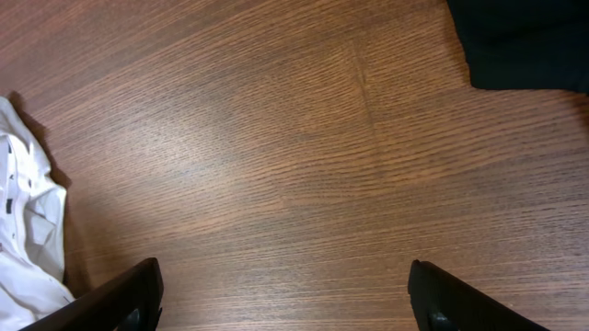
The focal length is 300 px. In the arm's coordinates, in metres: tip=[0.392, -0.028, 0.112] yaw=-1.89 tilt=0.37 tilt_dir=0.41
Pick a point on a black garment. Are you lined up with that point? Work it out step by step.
Black garment: pixel (525, 36)
Going straight down, the gripper lands at: (335, 188)
Gap right in the image ≈ 0.103 m
Gap up in the image ≈ 0.096 m
Image right, in the arm's axes = (cos(yaw), sin(yaw)) = (cos(-1.89), sin(-1.89)) = (-0.314, -0.949)
Image up, in the arm's axes = (-sin(yaw), cos(yaw)) = (0.949, -0.314)
Move = gap right × image right + gap up × image up = 0.103 × (-0.314, -0.949) + 0.096 × (0.949, -0.314) = (0.059, -0.128) m
New position = tip + move = (0.392, -0.028) + (0.059, -0.128) = (0.451, -0.156) m
Distance to move = √(0.059² + (-0.128)²) = 0.141 m
Lined up (within 0.02 m)? 0.141 ≥ 0.02, so no
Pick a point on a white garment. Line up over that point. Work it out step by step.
White garment: pixel (35, 294)
Going straight down, the gripper lands at: (335, 188)
Gap right in the image ≈ -0.323 m
Gap up in the image ≈ -0.142 m
Image right, in the arm's axes = (cos(yaw), sin(yaw)) = (cos(-1.89), sin(-1.89)) = (-0.314, -0.949)
Image up, in the arm's axes = (-sin(yaw), cos(yaw)) = (0.949, -0.314)
Move = gap right × image right + gap up × image up = -0.323 × (-0.314, -0.949) + (-0.142) × (0.949, -0.314) = (-0.033, 0.351) m
New position = tip + move = (0.392, -0.028) + (-0.033, 0.351) = (0.359, 0.323) m
Distance to move = √((-0.033)² + 0.351²) = 0.353 m
Lined up before the move (within 0.02 m)? 0.353 ≥ 0.02, so no
